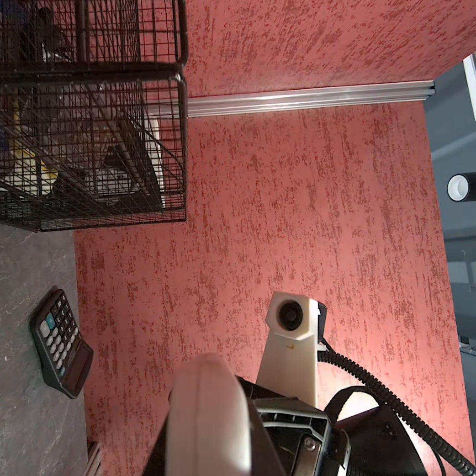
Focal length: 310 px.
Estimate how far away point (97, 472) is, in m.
0.688
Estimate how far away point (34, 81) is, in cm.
13.0
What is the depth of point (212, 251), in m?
0.769
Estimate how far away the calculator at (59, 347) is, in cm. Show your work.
True size ≈ 15.2 cm
Opposite edges: (40, 307), (80, 390)
Size in the image = √((80 - 40)² + (390 - 307)²) = 92 px
Distance from the camera = focal length · true size / size in the image = 310 · 15.2 / 92 = 51.2 cm
